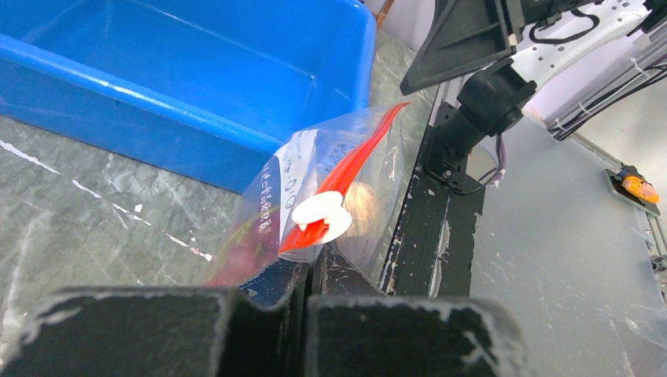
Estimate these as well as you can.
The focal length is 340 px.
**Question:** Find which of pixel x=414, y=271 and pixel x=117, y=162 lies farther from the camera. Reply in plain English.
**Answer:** Pixel x=414, y=271 is more distant.

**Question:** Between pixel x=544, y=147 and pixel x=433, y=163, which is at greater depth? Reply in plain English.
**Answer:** I'd go with pixel x=544, y=147.

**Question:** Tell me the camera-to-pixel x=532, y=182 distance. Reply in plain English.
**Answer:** Roughly 0.614 m from the viewpoint.

